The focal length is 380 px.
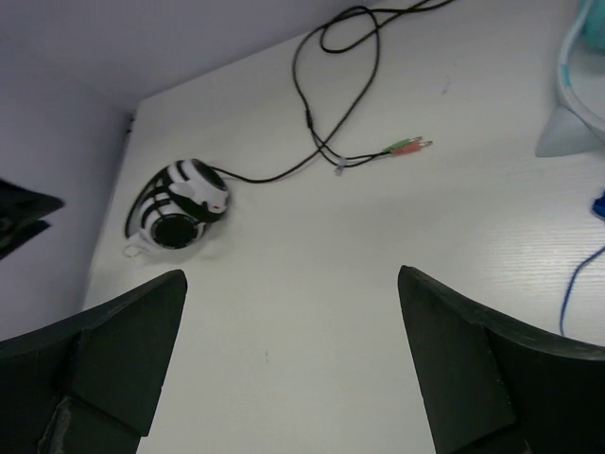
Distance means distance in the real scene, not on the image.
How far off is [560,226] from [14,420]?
39.5cm

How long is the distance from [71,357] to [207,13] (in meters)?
0.649

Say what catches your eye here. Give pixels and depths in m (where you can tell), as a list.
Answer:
- thin blue cord (569, 289)
- headphones (180, 203): 0.501 m

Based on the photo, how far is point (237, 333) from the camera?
0.481 metres

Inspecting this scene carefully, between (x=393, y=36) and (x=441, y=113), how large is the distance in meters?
0.156

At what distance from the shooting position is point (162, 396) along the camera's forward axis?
1.676 feet

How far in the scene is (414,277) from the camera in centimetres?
13.3

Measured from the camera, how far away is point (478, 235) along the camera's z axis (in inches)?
14.59

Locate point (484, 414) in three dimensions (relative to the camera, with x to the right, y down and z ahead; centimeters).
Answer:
(3.9, 4.0, 8.1)

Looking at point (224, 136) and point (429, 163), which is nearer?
point (429, 163)

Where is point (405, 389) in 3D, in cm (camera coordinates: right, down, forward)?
(9.7, 15.3, 35.8)

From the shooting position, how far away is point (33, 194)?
1.582 ft

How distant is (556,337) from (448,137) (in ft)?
1.246

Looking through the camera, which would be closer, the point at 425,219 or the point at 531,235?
the point at 531,235

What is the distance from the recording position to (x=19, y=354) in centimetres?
7.0

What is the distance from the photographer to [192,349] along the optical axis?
1.676ft

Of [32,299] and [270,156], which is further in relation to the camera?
[32,299]

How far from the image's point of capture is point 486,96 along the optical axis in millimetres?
415
